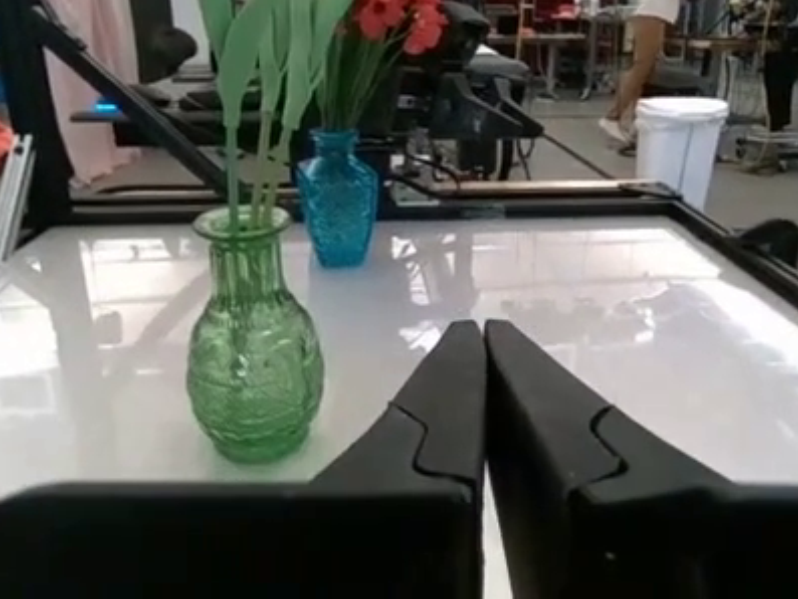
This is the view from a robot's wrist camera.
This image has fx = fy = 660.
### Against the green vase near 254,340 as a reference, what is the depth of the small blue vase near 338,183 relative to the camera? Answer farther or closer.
Farther

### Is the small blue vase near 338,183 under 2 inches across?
No

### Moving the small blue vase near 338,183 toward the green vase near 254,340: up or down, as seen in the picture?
Down

